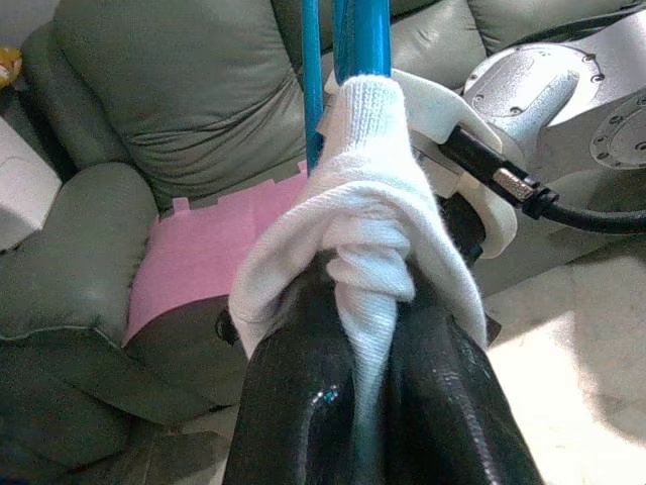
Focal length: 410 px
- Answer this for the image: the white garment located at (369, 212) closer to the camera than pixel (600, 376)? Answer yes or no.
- Yes
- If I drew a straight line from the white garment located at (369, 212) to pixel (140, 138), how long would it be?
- Roughly 108.9 cm
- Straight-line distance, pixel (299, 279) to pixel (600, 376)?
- Roughly 100.8 cm
